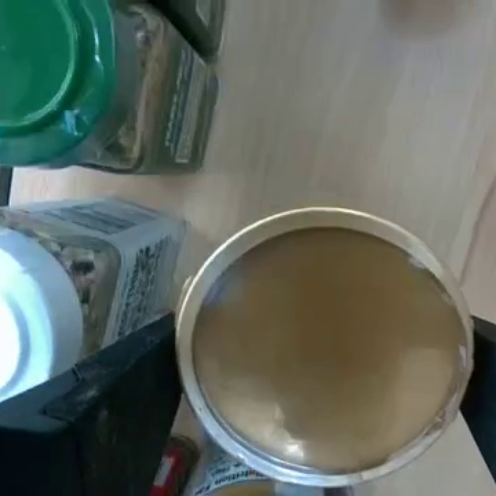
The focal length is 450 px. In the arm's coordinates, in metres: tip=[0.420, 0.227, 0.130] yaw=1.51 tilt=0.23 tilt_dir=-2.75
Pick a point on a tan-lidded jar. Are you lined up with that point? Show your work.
Tan-lidded jar: pixel (327, 323)
Spot straight below the gripper: (314, 329)
Offset right in the image: about 0.003 m
Offset up in the image: about 0.008 m
Image right, in the arm's axes = (cos(yaw), sin(yaw)) = (cos(1.51), sin(1.51)) = (0.061, 0.998)
Image up, in the arm's axes = (-sin(yaw), cos(yaw)) = (-0.998, 0.061)
Move = offset right * image right + offset up * image up = 0.003 * (0.061, 0.998) + 0.008 * (-0.998, 0.061) = (-0.008, 0.003) m
Target = tip + move = (0.420, 0.227) + (-0.008, 0.003) = (0.412, 0.230) m
Distance to move = sqrt((-0.008)^2 + 0.003^2) = 0.009 m
Lined up (within 0.02 m)? 0.009 < 0.02, so yes
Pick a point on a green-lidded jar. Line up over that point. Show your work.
Green-lidded jar: pixel (59, 83)
Spot straight below the gripper: (314, 329)
Offset right in the image: about -0.047 m
Offset up in the image: about 0.054 m
Image right, in the arm's axes = (cos(yaw), sin(yaw)) = (cos(1.51), sin(1.51)) = (0.061, 0.998)
Image up, in the arm's axes = (-sin(yaw), cos(yaw)) = (-0.998, 0.061)
Move = offset right * image right + offset up * image up = -0.047 * (0.061, 0.998) + 0.054 * (-0.998, 0.061) = (-0.057, -0.044) m
Target = tip + move = (0.420, 0.227) + (-0.057, -0.044) = (0.363, 0.183) m
Distance to move = sqrt((-0.057)^2 + (-0.044)^2) = 0.072 m
Lined up before the move (within 0.02 m)? 0.072 >= 0.02, so no
